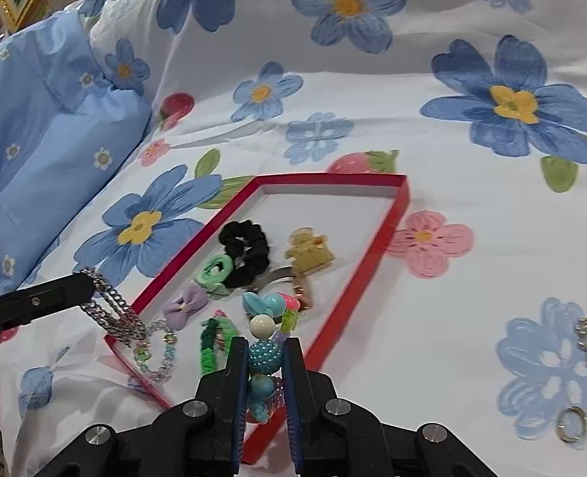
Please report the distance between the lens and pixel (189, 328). The distance from the camera to pixel (189, 328) is 29.0 cm.
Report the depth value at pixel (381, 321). Pixel (381, 321) lies at roughly 22.8 cm from the camera.
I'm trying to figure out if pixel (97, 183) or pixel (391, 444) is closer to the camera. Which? In the comparison between pixel (97, 183) and pixel (391, 444), the closer to the camera is pixel (391, 444).
